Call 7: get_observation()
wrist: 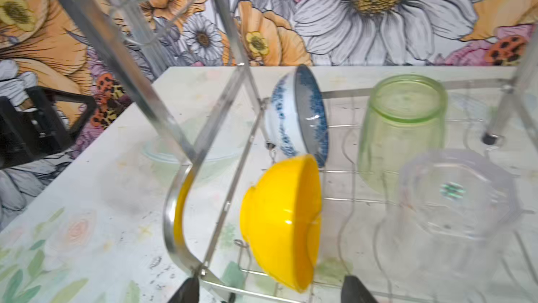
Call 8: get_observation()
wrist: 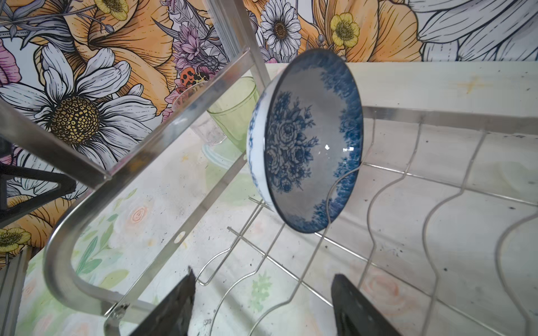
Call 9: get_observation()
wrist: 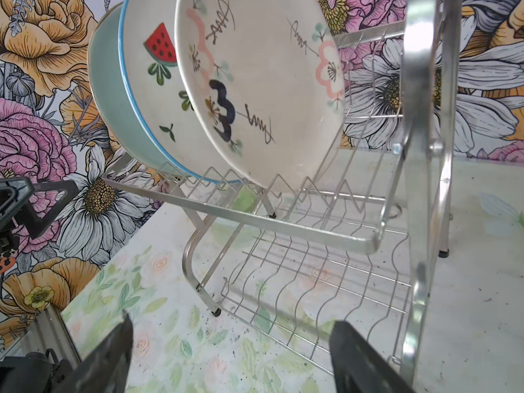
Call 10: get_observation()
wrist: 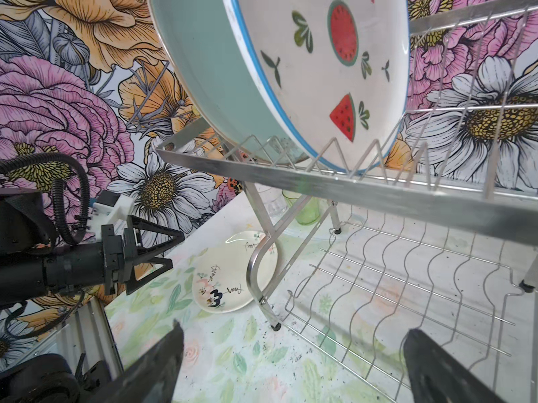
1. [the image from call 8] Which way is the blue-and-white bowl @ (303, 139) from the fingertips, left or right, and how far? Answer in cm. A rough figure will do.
4 cm right
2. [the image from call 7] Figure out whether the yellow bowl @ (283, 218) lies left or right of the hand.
Right
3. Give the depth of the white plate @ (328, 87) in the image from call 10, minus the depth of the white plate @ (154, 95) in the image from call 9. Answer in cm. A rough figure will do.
-8 cm
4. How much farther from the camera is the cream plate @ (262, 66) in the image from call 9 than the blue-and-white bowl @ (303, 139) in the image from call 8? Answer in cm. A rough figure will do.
6 cm
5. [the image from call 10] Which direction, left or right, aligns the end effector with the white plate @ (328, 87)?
Right
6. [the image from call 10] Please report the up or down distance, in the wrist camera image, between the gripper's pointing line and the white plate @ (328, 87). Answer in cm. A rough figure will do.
9 cm up
